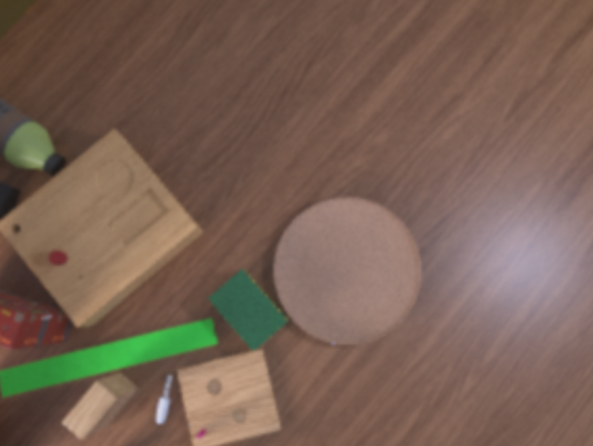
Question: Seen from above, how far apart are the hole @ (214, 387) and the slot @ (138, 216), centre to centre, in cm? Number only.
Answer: 23

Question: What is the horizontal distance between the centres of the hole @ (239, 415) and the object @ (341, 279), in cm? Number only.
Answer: 23

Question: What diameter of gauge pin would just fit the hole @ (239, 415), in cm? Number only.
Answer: 2

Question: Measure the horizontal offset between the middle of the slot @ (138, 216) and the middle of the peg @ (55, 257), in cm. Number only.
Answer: 11

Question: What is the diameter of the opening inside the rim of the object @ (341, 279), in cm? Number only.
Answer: 19

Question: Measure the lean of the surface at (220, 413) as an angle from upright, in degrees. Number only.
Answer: 89

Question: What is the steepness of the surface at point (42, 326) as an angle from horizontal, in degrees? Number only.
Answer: 90

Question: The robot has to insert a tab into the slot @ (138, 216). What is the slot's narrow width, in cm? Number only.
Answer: 4

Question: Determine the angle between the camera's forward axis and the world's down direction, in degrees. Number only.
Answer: 7

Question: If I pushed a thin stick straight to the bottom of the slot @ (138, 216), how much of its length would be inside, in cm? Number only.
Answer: 1

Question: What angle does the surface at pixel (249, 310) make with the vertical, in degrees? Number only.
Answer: 90

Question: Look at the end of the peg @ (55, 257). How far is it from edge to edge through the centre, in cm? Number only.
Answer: 2

